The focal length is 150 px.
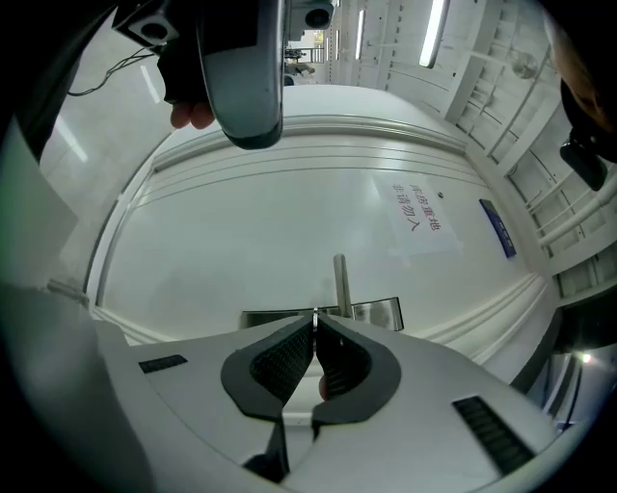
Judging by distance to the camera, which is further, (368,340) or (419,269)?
(419,269)

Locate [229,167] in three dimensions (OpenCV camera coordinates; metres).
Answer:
(-0.317, -0.304, 0.482)

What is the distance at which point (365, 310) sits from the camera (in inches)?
10.50

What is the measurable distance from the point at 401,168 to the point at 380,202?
0.227 metres

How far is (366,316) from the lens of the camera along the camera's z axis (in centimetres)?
26.1

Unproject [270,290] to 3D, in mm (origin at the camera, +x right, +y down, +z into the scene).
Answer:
(-87, 95, 294)

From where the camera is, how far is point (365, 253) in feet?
1.062

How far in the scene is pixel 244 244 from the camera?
342 mm

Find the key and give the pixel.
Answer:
(314, 314)

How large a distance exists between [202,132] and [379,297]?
108.1cm

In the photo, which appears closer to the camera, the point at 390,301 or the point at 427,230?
the point at 390,301

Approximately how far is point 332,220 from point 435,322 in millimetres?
350

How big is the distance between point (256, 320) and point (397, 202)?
47.5 centimetres

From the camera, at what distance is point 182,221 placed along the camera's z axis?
382 millimetres

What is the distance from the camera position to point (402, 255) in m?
0.319

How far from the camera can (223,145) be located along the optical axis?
557 mm

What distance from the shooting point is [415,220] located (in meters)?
0.361

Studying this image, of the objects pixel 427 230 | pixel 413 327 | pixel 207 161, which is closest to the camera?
pixel 413 327
